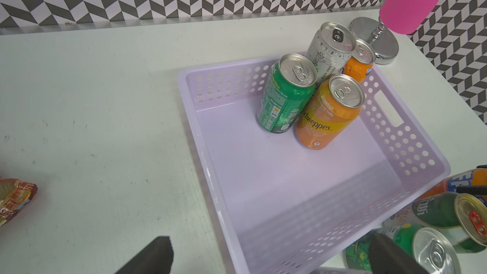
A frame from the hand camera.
> How far ahead, along the approach direction, is the lavender basket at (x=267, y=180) from the gripper fingers?
A) 18.4 cm
B) 79.3 cm
C) 38.2 cm
D) 8.9 cm
A) 18.4 cm
> Work out how far left or right the lavender basket is from the claw.
0.9 cm to the right.
